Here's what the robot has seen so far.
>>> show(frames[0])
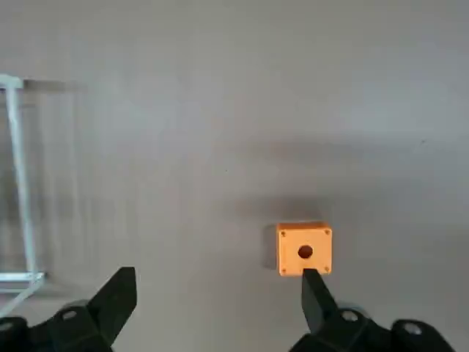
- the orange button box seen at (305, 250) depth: 418 mm
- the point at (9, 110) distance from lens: 403 mm
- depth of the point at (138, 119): 411 mm
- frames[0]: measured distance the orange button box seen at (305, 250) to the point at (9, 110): 472 mm
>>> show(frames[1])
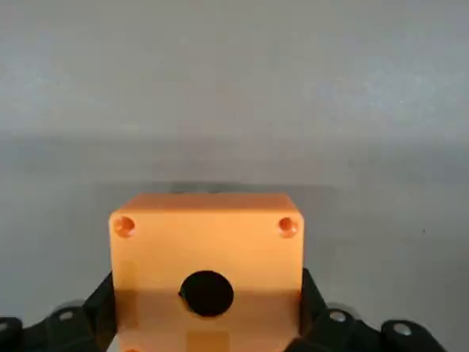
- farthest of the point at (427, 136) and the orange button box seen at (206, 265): The point at (427, 136)
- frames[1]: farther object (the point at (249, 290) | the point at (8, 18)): The point at (8, 18)
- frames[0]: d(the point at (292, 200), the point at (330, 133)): 116 mm
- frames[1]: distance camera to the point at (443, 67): 214 mm
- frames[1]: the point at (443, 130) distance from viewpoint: 222 mm
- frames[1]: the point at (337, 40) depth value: 211 mm
